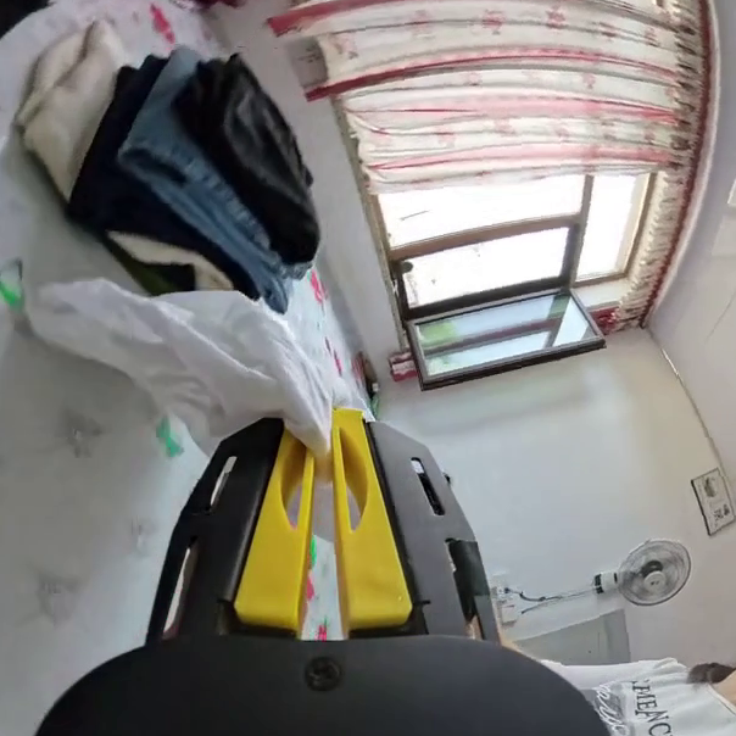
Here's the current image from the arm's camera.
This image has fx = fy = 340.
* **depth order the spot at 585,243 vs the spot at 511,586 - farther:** The spot at 585,243
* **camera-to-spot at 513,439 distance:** 2.43 meters
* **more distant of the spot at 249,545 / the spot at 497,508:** The spot at 497,508
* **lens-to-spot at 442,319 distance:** 2.79 meters
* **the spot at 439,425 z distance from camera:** 2.63 meters
